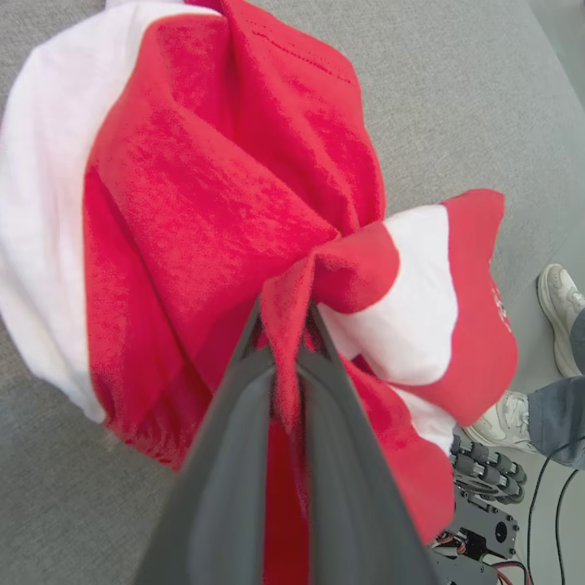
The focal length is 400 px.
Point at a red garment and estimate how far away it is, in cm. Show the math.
Position in the image: (154, 205)
Edge pixels: (23, 67), (449, 445)
Apparent span = sqrt((449 - 23)^2 + (445 - 67)^2) = 570 px
Actual span ≈ 18.7 cm
Distance = focal length * actual span / apparent span = 400 * 18.7 / 570 = 13.1 cm
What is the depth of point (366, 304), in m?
0.114
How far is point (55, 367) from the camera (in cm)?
11.1
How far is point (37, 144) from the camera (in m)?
0.115
